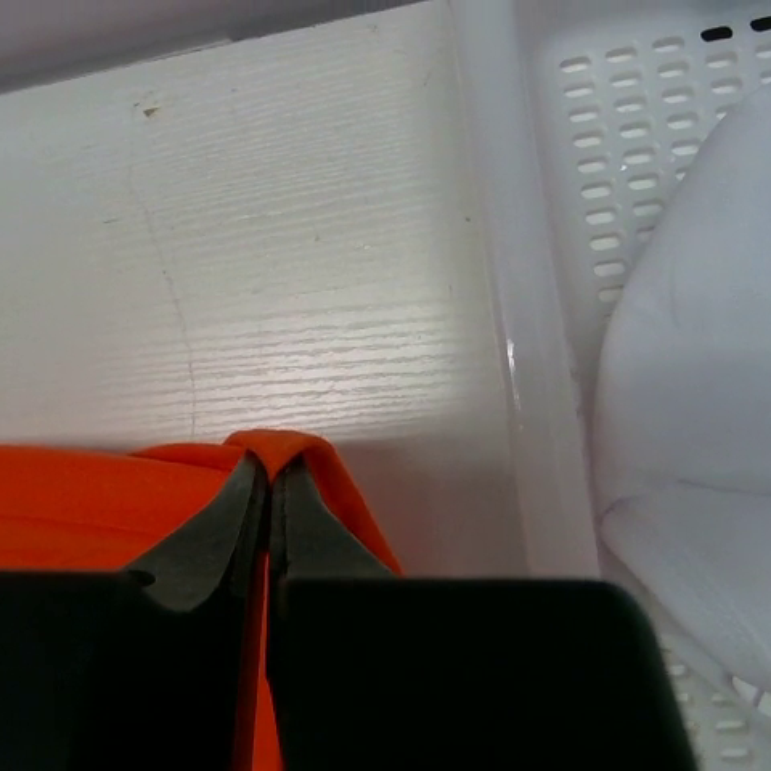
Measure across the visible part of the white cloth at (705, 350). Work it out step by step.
Real size ~ 13.2 cm
Opposite edges: (705, 145), (705, 648)
Size in pixels = 648 - 145 = 503 px
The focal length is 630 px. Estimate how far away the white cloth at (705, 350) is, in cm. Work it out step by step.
Distance from the camera = focal length * real size / size in pixels = 630 * 13.2 / 503 = 16.5 cm
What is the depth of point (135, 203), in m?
0.260
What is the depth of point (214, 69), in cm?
25.5
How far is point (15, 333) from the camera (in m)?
0.268
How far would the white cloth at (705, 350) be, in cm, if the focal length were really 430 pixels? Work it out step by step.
Distance from the camera = focal length * real size / size in pixels = 430 * 13.2 / 503 = 11.3 cm
